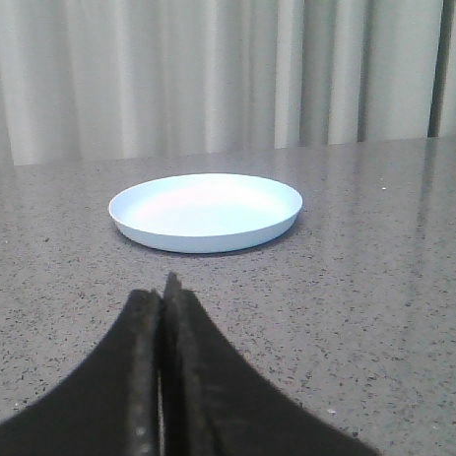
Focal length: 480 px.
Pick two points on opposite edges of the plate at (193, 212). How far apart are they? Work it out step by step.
Real size ≈ 17.6 cm
Opposite edges: (109, 213), (297, 213)
Size in the image = 297 − 109 = 188 px
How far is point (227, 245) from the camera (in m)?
0.394
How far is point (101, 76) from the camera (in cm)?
72.3
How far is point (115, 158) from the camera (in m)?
0.769
